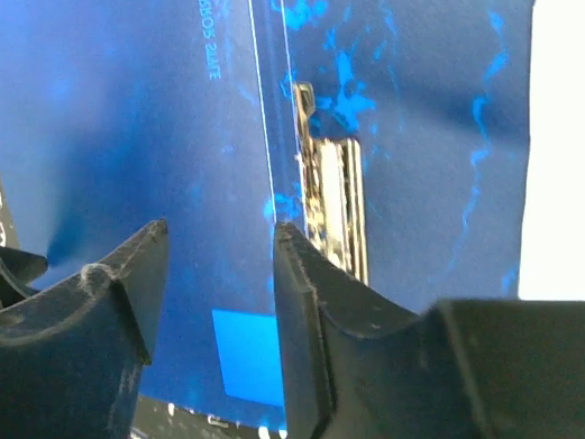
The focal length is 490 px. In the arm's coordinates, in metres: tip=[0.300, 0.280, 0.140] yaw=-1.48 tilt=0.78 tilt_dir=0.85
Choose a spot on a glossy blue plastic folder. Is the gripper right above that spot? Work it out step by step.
Glossy blue plastic folder: pixel (137, 57)
Going straight down, the gripper lands at: (357, 142)
Error right in the picture: about -0.142 m
Error up in the picture: about 0.034 m
Picture right, in the arm's axes = (cos(yaw), sin(yaw)) = (cos(-1.48), sin(-1.48)) = (0.091, -0.996)
Picture up, in the arm's axes = (-sin(yaw), cos(yaw)) = (0.996, 0.091)
Move = error right * picture right + error up * picture up = -0.142 * (0.091, -0.996) + 0.034 * (0.996, 0.091) = (0.021, 0.145) m
Goal = tip + move = (0.300, 0.280) + (0.021, 0.145) = (0.321, 0.425) m
Length of the move = sqrt(0.021^2 + 0.145^2) = 0.147 m
Lined up (within 0.02 m)? 0.147 >= 0.02, so no
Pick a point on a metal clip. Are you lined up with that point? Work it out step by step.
Metal clip: pixel (331, 180)
Going straight down, the gripper lands at: (357, 142)
Error right in the picture: about -0.011 m
Error up in the picture: about -0.020 m
Picture right, in the arm's axes = (cos(yaw), sin(yaw)) = (cos(-1.48), sin(-1.48)) = (0.091, -0.996)
Picture up, in the arm's axes = (-sin(yaw), cos(yaw)) = (0.996, 0.091)
Move = error right * picture right + error up * picture up = -0.011 * (0.091, -0.996) + (-0.020) * (0.996, 0.091) = (-0.021, 0.009) m
Goal = tip + move = (0.300, 0.280) + (-0.021, 0.009) = (0.279, 0.289) m
Length of the move = sqrt((-0.021)^2 + 0.009^2) = 0.023 m
Lined up (within 0.02 m)? 0.023 >= 0.02, so no
